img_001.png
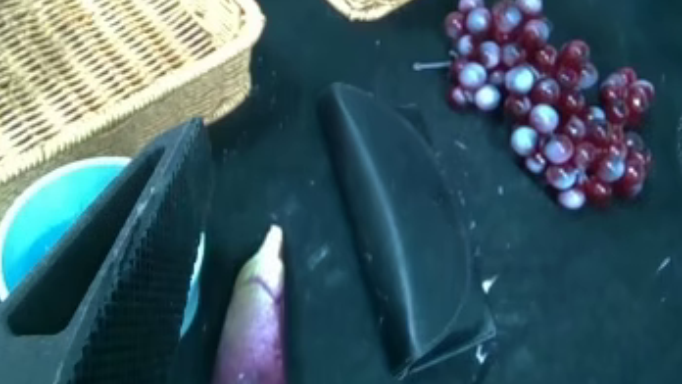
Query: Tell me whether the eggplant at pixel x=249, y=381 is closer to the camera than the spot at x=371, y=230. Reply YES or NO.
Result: YES
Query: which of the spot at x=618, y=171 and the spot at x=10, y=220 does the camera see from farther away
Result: The spot at x=618, y=171
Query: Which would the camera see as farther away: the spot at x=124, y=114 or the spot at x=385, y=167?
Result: The spot at x=385, y=167
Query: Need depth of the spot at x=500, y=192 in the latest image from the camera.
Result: Approximately 42.4 centimeters
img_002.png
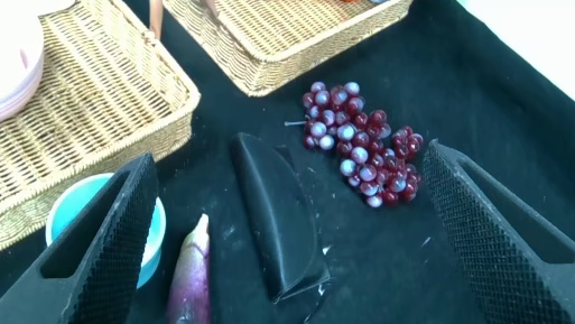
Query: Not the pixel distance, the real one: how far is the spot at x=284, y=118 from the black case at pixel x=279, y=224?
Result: Approximately 16.3 centimeters
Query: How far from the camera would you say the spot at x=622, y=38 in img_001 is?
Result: Approximately 51.0 centimeters
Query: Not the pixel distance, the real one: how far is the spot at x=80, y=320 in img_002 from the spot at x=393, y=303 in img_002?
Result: Approximately 37.7 centimeters
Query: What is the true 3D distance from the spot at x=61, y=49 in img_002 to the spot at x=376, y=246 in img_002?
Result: Approximately 42.4 centimeters
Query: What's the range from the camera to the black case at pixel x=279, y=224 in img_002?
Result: Approximately 35.3 centimeters
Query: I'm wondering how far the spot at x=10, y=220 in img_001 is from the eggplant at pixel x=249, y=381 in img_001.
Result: Approximately 12.7 centimeters
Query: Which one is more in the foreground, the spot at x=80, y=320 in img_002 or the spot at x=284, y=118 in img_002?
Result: The spot at x=80, y=320 in img_002
